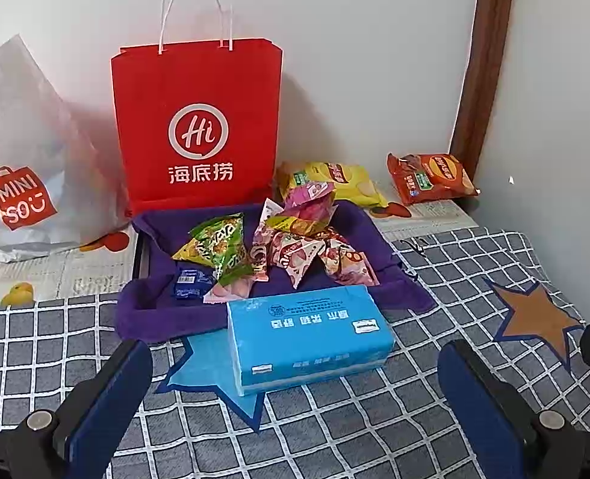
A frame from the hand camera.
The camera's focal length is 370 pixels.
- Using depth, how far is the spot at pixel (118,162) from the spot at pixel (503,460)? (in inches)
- Straight line: 25.5 inches.
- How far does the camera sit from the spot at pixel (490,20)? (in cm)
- Somewhere near 59.5 centimetres.
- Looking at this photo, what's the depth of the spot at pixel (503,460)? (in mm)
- The camera is 64 millimetres from the spot at pixel (503,460).
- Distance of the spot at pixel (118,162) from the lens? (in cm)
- Estimated at 57.8 centimetres.
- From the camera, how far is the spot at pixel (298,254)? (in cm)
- Close to 47.3 centimetres.
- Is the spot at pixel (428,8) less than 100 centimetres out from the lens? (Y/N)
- Y
